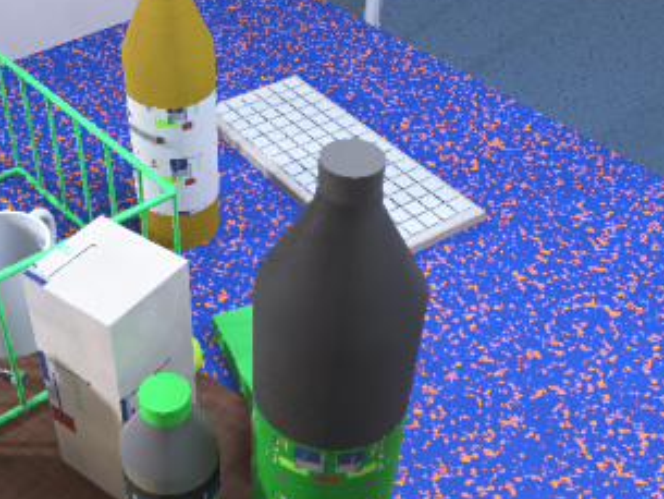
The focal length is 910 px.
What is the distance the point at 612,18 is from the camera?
2.749 m

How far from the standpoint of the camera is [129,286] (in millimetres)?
519

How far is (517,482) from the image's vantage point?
661 mm

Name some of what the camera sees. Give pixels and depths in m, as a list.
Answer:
- bottle [332, 378]: 0.442 m

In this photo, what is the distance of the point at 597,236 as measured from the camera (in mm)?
878

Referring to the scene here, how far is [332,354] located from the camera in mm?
431

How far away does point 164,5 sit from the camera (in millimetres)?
693

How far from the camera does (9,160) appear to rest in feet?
3.013

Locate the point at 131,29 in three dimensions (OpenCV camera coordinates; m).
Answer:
(-0.158, -0.173, 0.711)

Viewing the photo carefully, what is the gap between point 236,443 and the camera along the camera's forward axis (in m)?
0.667
